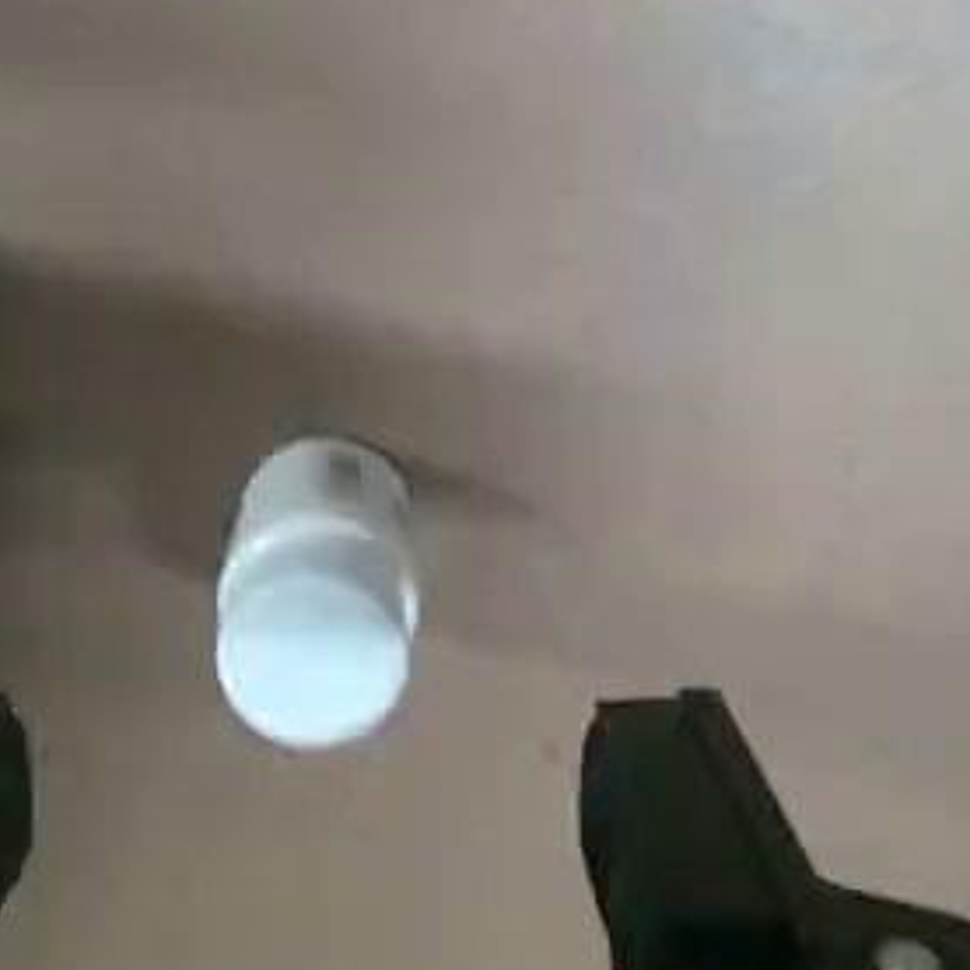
Question: Tell me how wide the white bottle near x=320, y=576 is.
A) 1.4 centimeters
B) 3.1 centimeters
Answer: B) 3.1 centimeters

